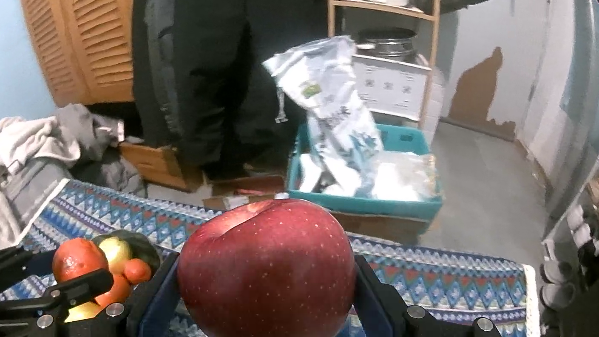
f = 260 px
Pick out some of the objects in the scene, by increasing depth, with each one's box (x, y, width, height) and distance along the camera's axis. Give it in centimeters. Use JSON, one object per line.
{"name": "yellow fruit", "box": [99, 237, 34, 37], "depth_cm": 38.7}
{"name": "dark bowl", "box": [92, 230, 70, 44], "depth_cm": 41.3}
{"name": "white plastic bag", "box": [371, 151, 68, 50], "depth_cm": 51.9}
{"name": "white plastic bag", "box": [263, 36, 120, 160], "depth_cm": 52.1}
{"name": "white box", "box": [352, 54, 79, 67], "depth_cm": 61.4}
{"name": "teal plastic bin", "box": [287, 124, 156, 99], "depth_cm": 65.4}

